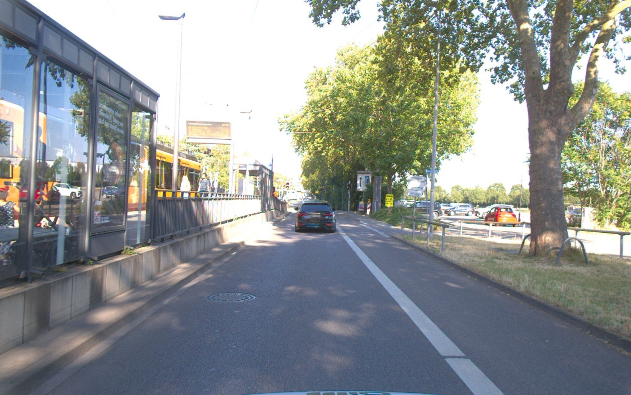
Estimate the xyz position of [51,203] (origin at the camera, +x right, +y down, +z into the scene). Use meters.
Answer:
(-3.33, 0.11, 6.56)

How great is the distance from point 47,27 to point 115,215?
287cm

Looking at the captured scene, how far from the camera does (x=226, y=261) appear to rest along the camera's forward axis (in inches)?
503

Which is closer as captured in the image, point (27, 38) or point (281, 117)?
point (27, 38)

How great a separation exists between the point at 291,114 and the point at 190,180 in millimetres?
34650

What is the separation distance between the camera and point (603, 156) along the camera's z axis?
116 feet

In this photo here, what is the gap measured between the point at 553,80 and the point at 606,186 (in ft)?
82.2

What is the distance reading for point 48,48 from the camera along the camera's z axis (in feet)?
17.8

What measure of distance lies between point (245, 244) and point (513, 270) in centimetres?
923

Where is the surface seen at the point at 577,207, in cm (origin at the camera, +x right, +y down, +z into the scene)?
(1762, 88, 3633)

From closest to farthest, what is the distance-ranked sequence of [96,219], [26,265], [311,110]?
[26,265]
[96,219]
[311,110]

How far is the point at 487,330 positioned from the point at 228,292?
4.06m

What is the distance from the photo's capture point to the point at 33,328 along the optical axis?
503cm

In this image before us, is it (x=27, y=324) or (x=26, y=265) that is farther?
(x=26, y=265)

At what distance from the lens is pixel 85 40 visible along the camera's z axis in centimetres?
621

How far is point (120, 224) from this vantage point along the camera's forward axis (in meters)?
7.67

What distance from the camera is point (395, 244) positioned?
1795 centimetres

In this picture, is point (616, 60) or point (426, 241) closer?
point (426, 241)

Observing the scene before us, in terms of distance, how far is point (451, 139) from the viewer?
129ft

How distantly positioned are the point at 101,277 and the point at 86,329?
113 centimetres

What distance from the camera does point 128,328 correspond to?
6.07 meters

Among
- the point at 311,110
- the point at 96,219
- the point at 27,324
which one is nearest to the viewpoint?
the point at 27,324

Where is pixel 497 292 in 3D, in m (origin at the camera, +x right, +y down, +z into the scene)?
(2.93, 1.55, 8.82)
